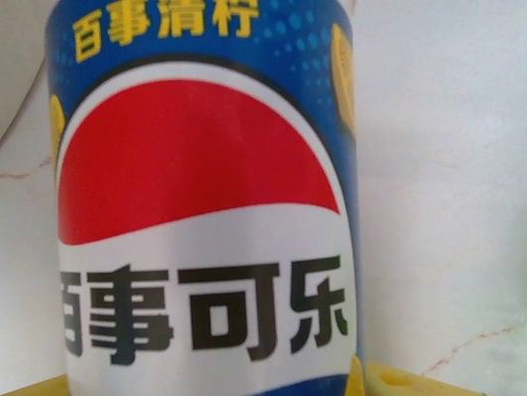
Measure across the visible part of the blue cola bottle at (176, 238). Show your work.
Real size ≈ 5.0 cm
Opposite edges: (59, 242), (356, 232)
Apparent size = √((356 − 59)² + (242 − 232)²) = 297 px
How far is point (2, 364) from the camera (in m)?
0.108
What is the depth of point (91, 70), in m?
0.058
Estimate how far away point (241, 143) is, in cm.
5.6
